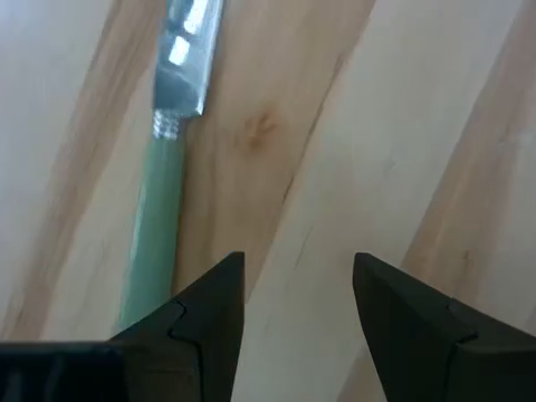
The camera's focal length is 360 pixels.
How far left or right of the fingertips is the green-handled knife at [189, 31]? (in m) Left: 0.038 m.
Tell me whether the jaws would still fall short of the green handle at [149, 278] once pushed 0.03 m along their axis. No.
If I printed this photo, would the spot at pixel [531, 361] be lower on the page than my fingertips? Yes.
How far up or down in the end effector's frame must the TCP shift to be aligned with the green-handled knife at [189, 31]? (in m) Up: 0.069 m.
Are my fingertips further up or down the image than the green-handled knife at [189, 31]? Down.
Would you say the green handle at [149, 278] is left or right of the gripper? Left.
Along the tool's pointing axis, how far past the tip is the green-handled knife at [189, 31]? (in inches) Approximately 1.6 in.
